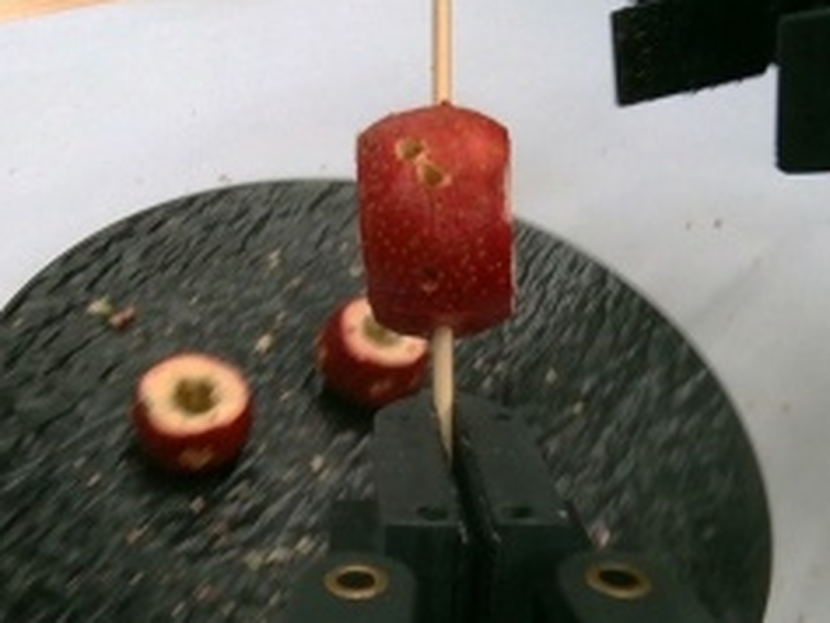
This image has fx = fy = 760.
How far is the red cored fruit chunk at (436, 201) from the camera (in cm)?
7.9
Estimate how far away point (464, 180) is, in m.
0.08
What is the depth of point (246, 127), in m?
0.33
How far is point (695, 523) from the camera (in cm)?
19.5
